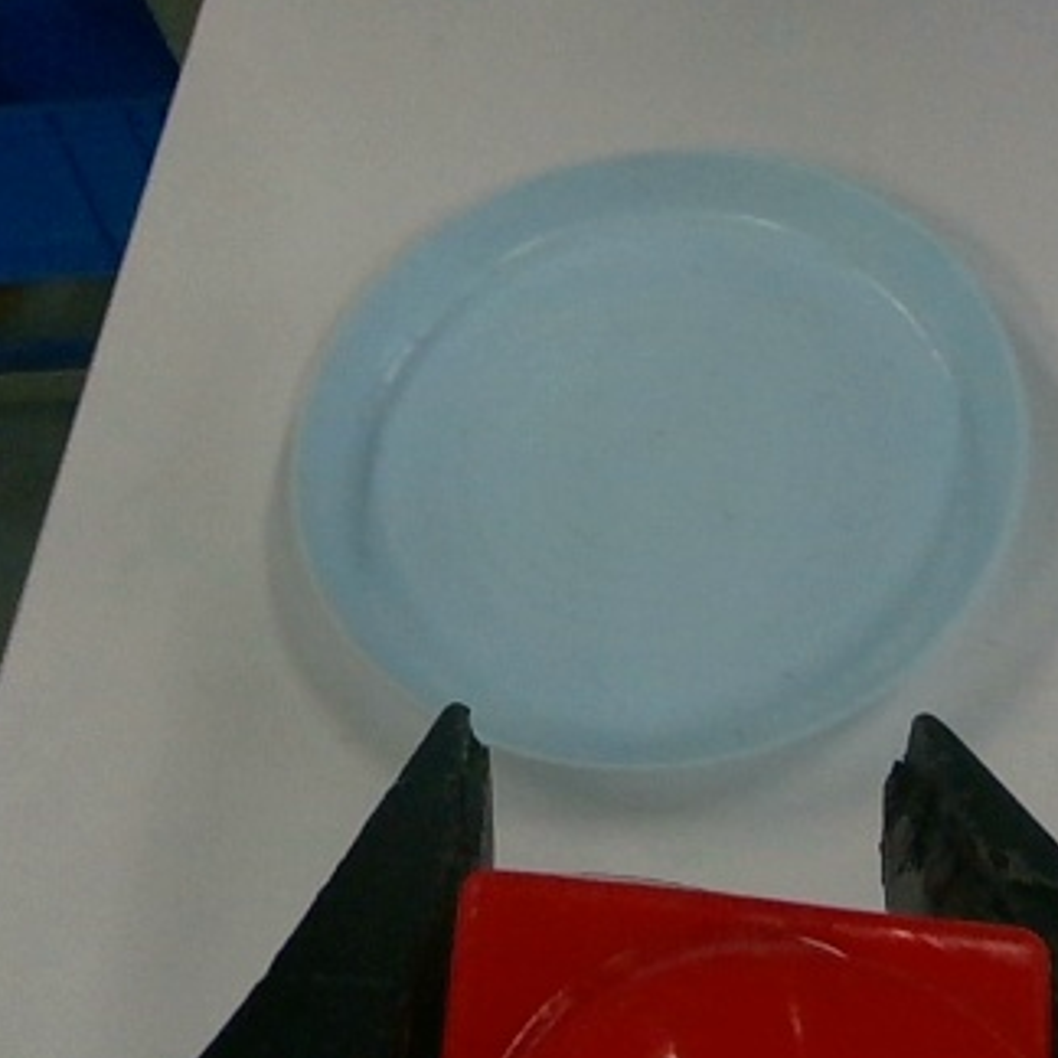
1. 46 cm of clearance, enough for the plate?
Yes
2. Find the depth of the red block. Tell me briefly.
Maybe 6.2 cm.
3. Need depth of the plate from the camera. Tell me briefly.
33.9 cm, roughly.
